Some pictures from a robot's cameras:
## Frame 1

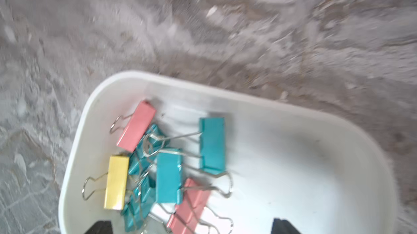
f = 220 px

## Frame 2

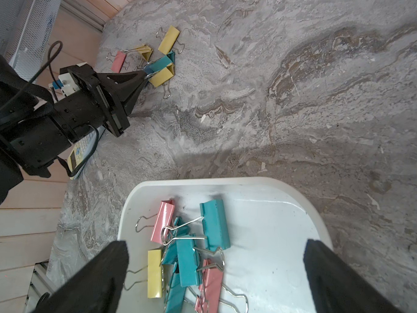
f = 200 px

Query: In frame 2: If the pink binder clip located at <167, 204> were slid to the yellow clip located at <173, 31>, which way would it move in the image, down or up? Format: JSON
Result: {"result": "up"}
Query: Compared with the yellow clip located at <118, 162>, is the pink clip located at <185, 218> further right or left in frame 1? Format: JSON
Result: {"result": "right"}
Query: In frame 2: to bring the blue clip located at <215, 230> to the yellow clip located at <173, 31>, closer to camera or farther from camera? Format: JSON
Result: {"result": "farther"}
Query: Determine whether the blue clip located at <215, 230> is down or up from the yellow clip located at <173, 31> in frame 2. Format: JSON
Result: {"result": "down"}
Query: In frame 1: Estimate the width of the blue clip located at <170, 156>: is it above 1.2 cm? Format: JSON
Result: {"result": true}
